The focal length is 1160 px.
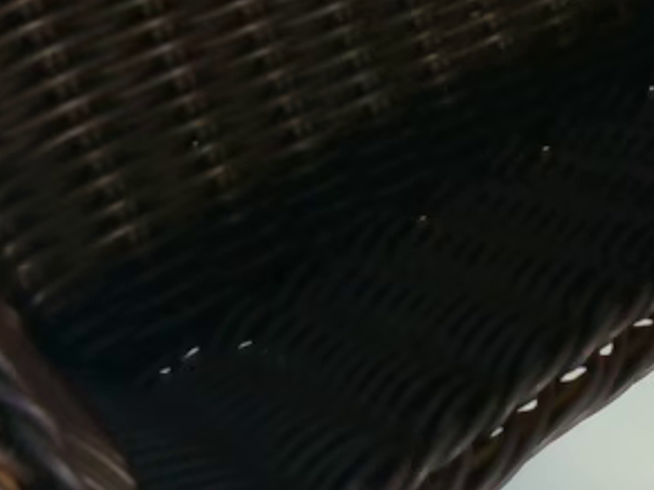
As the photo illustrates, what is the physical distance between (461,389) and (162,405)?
6.4 cm

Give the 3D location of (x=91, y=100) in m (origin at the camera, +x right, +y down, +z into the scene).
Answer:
(-0.047, -0.029, 0.244)

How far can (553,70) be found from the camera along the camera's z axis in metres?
0.29

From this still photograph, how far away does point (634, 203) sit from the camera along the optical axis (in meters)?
0.25

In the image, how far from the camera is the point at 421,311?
237mm

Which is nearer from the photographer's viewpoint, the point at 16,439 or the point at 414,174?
the point at 16,439

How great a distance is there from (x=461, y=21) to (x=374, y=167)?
42 millimetres

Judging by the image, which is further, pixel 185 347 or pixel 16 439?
pixel 185 347

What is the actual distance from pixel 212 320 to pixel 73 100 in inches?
2.14

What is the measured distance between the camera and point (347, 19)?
267 millimetres

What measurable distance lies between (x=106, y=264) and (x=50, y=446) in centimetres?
7.7

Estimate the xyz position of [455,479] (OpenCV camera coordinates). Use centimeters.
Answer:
(2.2, 4.0, 19.8)

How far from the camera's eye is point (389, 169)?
0.28 metres

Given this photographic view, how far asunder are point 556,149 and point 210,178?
85mm

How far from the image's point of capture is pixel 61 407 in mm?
184

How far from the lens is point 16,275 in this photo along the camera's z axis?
241 millimetres

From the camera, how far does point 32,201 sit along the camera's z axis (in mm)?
241

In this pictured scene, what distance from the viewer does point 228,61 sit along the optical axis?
0.840 ft

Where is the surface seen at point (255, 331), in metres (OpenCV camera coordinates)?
(-0.015, 0.018, 0.255)

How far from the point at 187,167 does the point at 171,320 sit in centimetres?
3.3
